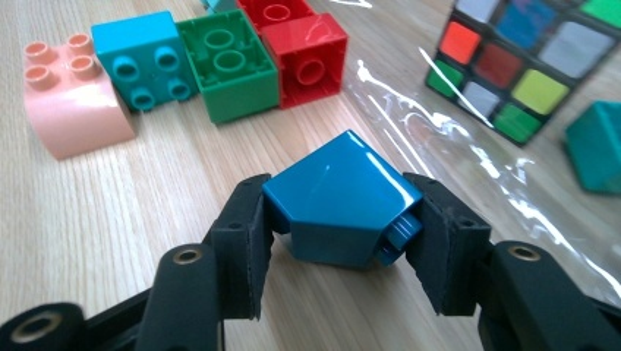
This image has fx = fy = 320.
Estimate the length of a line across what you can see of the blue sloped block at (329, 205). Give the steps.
Actual span ≈ 3.4 cm
Endpoints: (291, 249), (377, 153)
Span in the image = √((377 - 291)² + (249 - 153)²) = 129 px
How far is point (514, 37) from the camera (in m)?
0.12
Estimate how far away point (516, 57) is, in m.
0.12
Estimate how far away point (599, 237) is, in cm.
12.1
